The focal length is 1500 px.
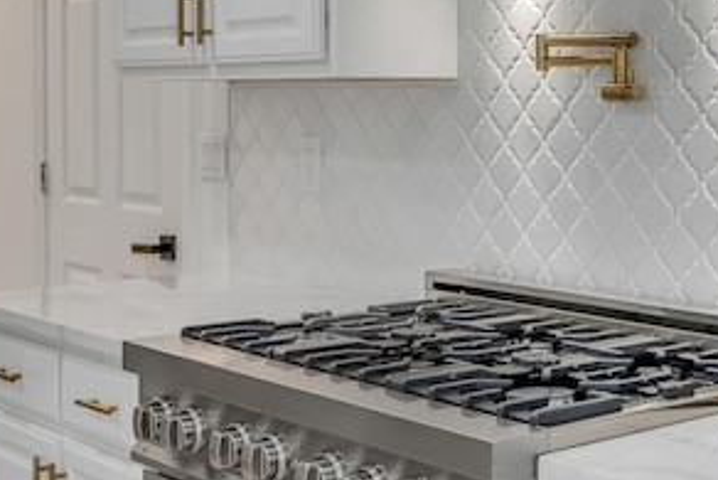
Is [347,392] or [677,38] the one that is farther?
[677,38]

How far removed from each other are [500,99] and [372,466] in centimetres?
104

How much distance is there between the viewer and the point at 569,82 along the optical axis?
2577mm

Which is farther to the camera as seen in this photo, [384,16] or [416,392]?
[384,16]

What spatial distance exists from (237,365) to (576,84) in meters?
0.79

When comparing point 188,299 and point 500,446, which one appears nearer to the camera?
point 500,446

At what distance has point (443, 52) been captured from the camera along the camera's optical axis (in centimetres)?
279

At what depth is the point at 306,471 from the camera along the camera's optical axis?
196cm

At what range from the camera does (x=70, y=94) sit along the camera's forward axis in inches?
172

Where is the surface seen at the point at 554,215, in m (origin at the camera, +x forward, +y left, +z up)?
(2.63, -0.34, 0.04)

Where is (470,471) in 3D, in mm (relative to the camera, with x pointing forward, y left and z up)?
(1701, -127, -264)

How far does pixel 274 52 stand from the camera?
9.01 feet

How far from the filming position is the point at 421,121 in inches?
116

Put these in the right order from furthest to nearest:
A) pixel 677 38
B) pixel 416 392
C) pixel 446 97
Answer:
pixel 446 97 > pixel 677 38 > pixel 416 392

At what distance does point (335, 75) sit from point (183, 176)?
1184mm

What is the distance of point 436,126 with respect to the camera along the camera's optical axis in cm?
291

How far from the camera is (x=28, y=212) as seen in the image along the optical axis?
15.1ft

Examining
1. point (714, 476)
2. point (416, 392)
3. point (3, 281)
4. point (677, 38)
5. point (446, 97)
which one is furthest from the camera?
point (3, 281)

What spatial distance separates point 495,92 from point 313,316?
0.54 meters

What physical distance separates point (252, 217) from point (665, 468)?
1.98 meters

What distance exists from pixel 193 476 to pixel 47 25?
2461 mm

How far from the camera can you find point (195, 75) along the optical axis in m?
3.01

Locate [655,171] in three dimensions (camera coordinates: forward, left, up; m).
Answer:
(2.41, -0.48, 0.11)
